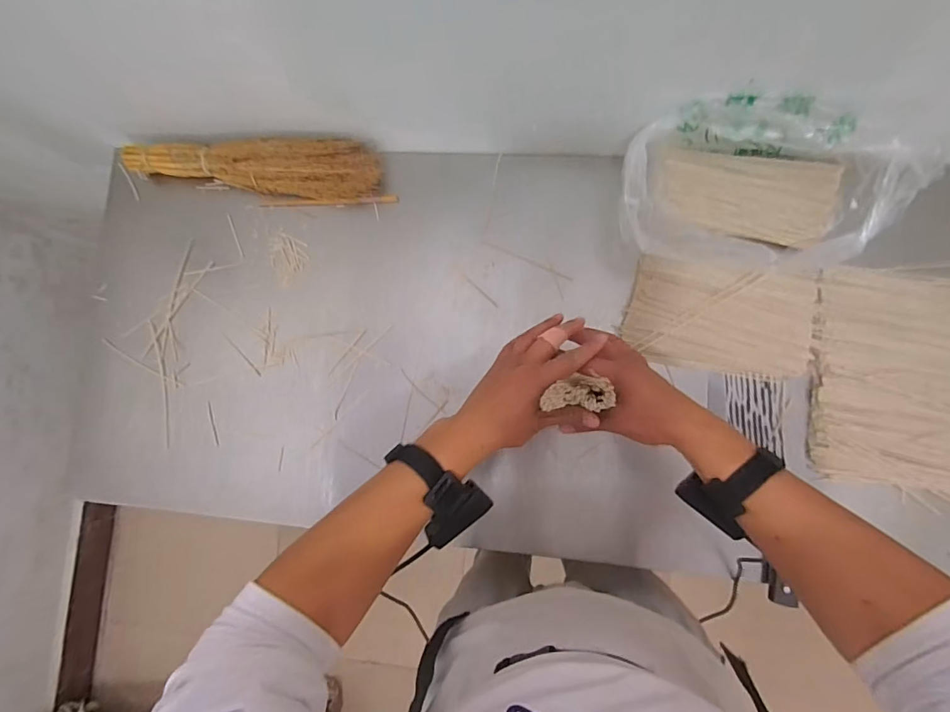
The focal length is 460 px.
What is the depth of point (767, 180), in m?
0.540
